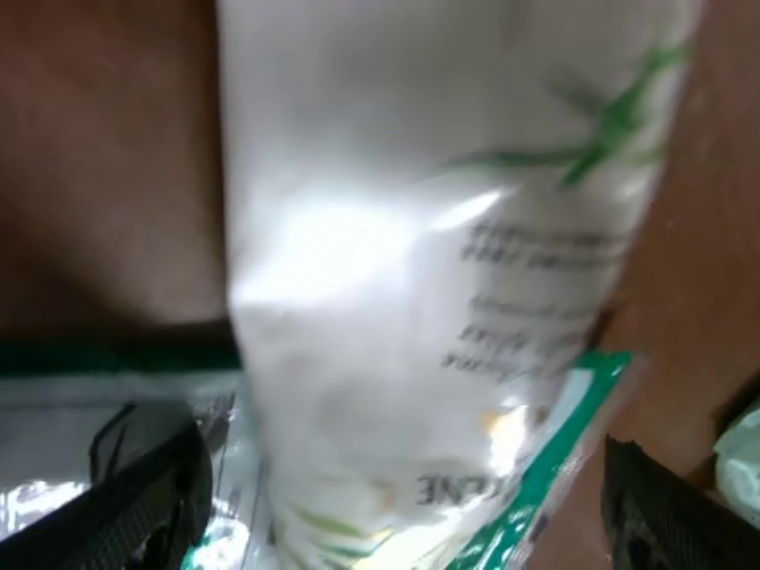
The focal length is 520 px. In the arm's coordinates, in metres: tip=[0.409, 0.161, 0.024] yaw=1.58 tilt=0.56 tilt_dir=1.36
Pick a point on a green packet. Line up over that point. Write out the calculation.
Green packet: at (501, 545)
Going straight down, the gripper lands at: (368, 439)
Error right in the picture ~ 0.070 m
Error up in the picture ~ -0.122 m
Picture right, in the arm's axes = (cos(yaw), sin(yaw)) = (cos(1.58), sin(1.58)) = (-0.009, 1.000)
Picture up, in the arm's axes = (-sin(yaw), cos(yaw)) = (-1.000, -0.009)
Move = error right * picture right + error up * picture up = 0.070 * (-0.009, 1.000) + (-0.122) * (-1.000, -0.009) = (0.121, 0.071) m
New position = tip + move = (0.409, 0.161) + (0.121, 0.071) = (0.530, 0.232) m
Distance to move = sqrt(0.121**2 + 0.071**2) = 0.140 m
Lined up before moving (within 0.02 m)? 0.140 >= 0.02, so no
